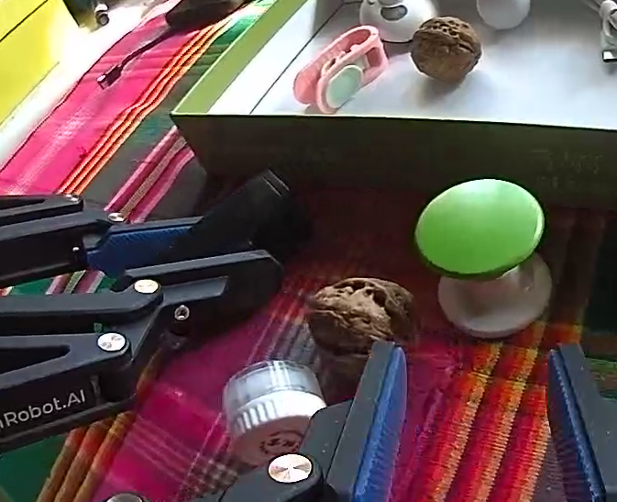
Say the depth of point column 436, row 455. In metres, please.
It's 0.137 m away.
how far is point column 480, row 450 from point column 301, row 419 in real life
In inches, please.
Estimated: 1.8 in.
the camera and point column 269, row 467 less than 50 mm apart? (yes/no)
No.
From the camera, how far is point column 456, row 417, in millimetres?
Roughly 141 mm.
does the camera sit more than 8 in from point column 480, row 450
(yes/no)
No.
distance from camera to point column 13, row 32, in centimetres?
That's 46.5 cm.
